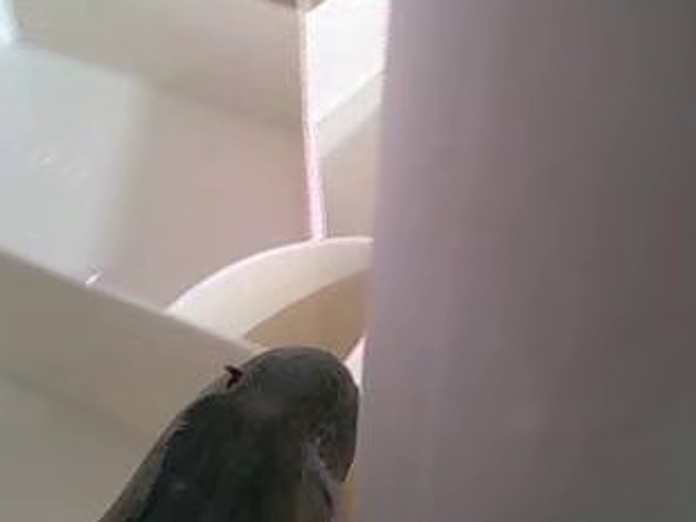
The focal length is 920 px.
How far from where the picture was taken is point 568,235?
0.163 feet

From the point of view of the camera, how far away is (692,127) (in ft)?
0.15

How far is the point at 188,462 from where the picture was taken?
0.07 m

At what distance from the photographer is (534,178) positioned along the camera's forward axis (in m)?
0.05

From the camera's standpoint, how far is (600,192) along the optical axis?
0.05 m

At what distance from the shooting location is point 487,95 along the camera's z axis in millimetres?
51

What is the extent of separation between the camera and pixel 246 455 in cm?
7.1
